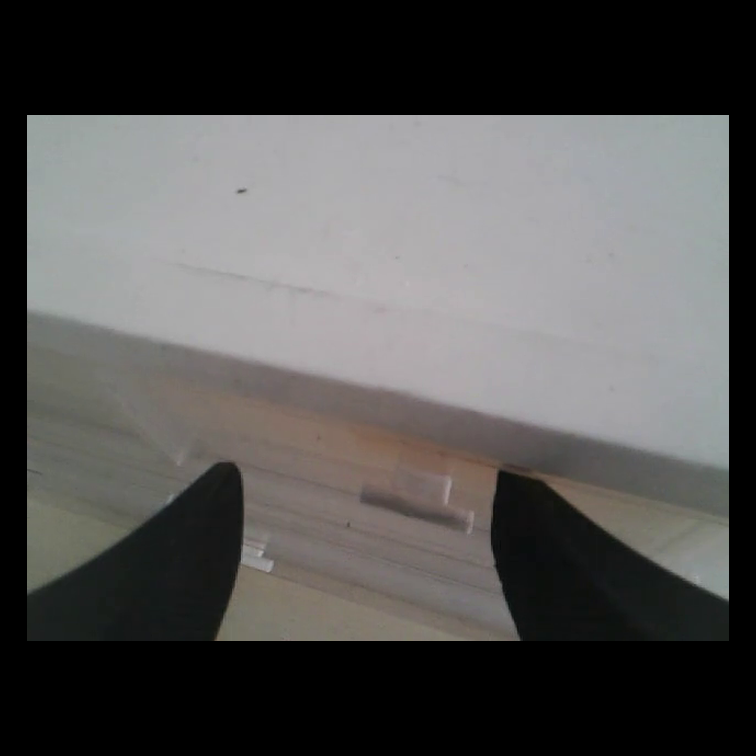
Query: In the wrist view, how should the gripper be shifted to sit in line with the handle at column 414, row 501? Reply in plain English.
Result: 1.1 centimetres right and 1.3 centimetres down to line up with the handle at column 414, row 501.
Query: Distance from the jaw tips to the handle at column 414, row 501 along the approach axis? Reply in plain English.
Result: 1.7 centimetres along the approach axis.
